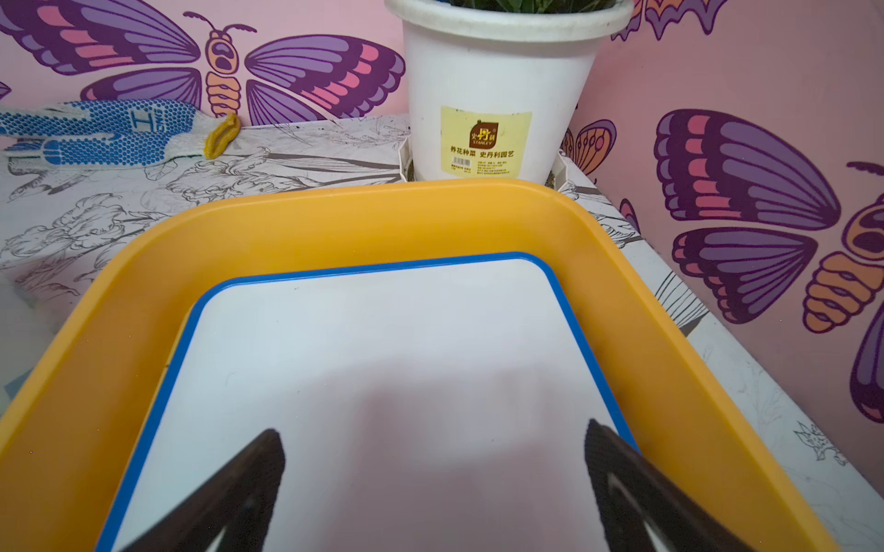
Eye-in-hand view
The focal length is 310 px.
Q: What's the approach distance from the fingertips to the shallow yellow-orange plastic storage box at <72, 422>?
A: About 0.016 m along the axis.
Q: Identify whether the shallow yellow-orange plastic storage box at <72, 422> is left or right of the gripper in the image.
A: Left!
